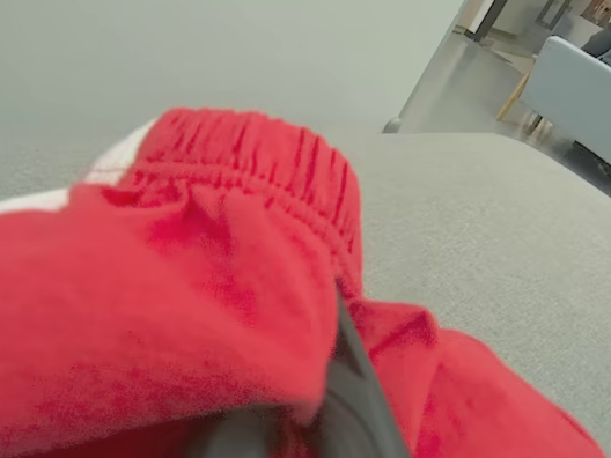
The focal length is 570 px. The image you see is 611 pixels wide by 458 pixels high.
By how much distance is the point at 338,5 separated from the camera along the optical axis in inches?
33.77

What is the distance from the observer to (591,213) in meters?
0.74

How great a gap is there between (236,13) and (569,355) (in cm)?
56.9

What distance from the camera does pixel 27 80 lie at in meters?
0.62

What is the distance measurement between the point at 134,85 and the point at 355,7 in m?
0.37

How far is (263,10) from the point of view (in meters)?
0.77

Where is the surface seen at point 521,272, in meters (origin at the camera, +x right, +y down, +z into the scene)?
(0.186, 0.038, 0.503)

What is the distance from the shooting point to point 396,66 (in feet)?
3.44

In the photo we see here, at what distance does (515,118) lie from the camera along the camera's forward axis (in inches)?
113.30

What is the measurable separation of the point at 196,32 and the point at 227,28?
46mm

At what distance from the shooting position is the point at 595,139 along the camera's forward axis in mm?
2495

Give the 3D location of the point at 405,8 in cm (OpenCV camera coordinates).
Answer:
(16.4, -36.4, 95.8)

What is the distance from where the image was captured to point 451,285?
1.429 feet

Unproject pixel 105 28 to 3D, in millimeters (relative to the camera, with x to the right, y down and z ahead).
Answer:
(-228, -230, 641)

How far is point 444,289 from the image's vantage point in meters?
0.42

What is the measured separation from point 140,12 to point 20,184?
41.1 cm
